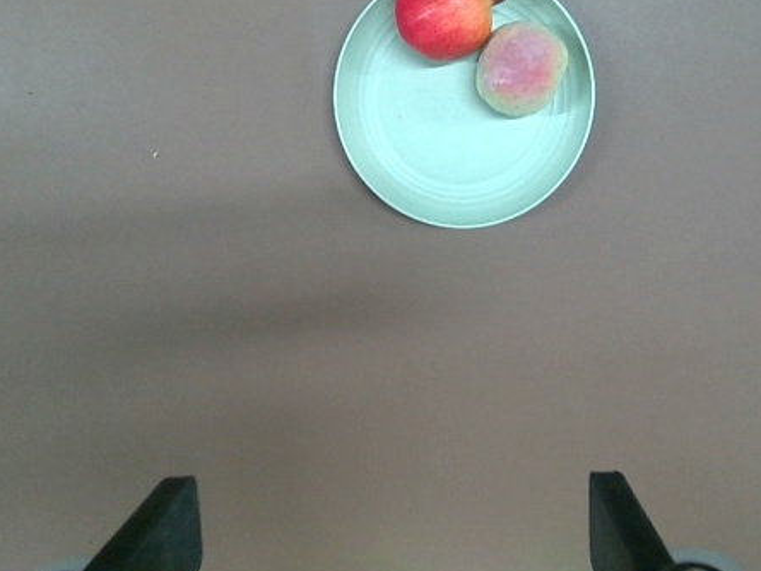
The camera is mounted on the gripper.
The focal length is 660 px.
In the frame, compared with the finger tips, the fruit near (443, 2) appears higher.
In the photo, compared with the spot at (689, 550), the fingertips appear higher.
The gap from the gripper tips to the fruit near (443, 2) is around 421 millimetres.
